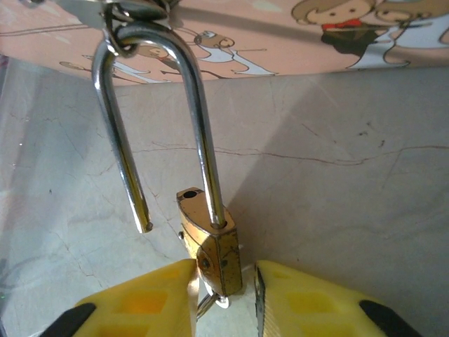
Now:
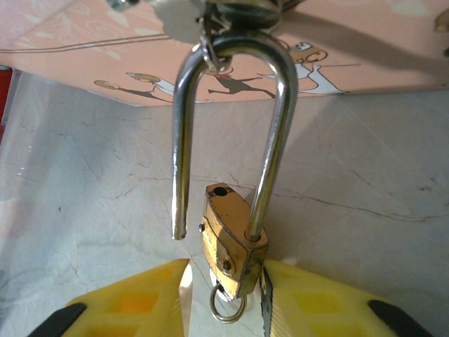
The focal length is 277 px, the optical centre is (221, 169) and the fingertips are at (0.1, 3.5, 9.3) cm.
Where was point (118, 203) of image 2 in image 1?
[102, 179]
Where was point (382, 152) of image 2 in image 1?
[327, 104]
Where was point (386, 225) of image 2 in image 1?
[331, 170]
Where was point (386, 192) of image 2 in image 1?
[330, 141]
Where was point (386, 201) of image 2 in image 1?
[331, 148]
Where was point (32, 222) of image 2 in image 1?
[27, 208]
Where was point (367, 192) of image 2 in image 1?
[315, 142]
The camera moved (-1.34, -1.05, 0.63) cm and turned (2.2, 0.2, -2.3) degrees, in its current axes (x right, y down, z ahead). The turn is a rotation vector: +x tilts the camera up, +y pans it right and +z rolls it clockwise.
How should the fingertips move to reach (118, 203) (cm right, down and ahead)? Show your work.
In image 1: (102, 179)
Lens distortion: small
Without the rotation = (102, 179) rotated by (-2.2, -0.2, 2.3) degrees = (100, 185)
Shift in x = 100 − 118 = -18 px
Pixels from centre = 100 − 221 = -121 px
Depth = (focal length × move right − pixels from centre × move ahead) ÷ shift = (277 × (-1.34) − (-121) × 0.63) ÷ (-18) = (-371.18 − (-76.23)) ÷ (-18) = -294.95 ÷ (-18) = 16.4 cm
Right of the camera = (x − centre x) × depth ÷ focal length = (118 − 221) × 16.4 ÷ 277 = -6.1 cm
Down from the camera = (y − centre y) × depth ÷ focal length = (203 − 169) × 16.4 ÷ 277 = 2.0 cm
Offset = (right, down, depth) − fingertips = (-6.1, 2.0, 16.4) − (0.1, 3.5, 9.3) = (-6.2, -1.5, 7.1) cm
Is that point where the fingertips would close? no
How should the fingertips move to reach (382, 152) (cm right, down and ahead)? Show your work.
In image 1: (327, 104)
Lens distortion: small
Without the rotation = (327, 104) rotated by (-2.2, -0.2, 2.3) degrees = (327, 119)
Shift in x = 327 − 382 = -55 px
Pixels from centre = 327 − 221 = 106 px
Depth = (focal length × move right − pixels from centre × move ahead) ÷ shift = (277 × (-1.34) − 106 × 0.63) ÷ (-55) = (-371.18 − 66.78) ÷ (-55) = -437.96 ÷ (-55) = 8.0 cm
Right of the camera = (x − centre x) × depth ÷ focal length = (382 − 221) × 8.0 ÷ 277 = 4.6 cm
Down from the camera = (y − centre y) × depth ÷ focal length = (152 − 169) × 8.0 ÷ 277 = -0.5 cm
Offset = (right, down, depth) − fingertips = (4.6, -0.5, 8.0) − (0.1, 3.5, 9.3) = (4.5, -4.0, -1.3) cm
Is that point where the fingertips would close? no
